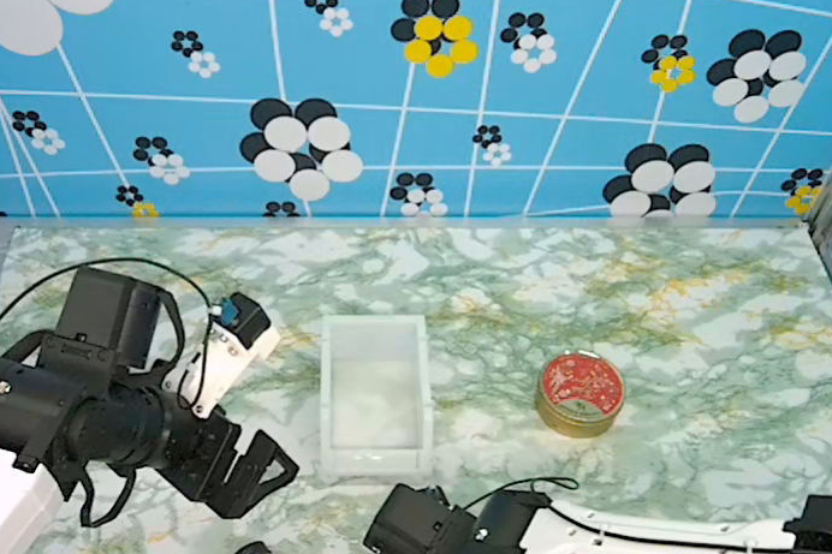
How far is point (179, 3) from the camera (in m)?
1.014
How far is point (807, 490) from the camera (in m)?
0.967
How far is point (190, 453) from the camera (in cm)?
64.9
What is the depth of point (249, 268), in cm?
117.6
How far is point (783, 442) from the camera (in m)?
1.004
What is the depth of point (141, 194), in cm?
123.8
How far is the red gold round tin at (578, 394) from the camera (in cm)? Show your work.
Opposite edges: (545, 362), (610, 427)
Real size ≈ 9.9 cm
Apparent size = √((610 - 545)² + (427 - 362)²) = 92 px
Focal length ≈ 890 px
Depth = focal length · real size / apparent size = 890 · 9.9 / 92 = 95.8 cm
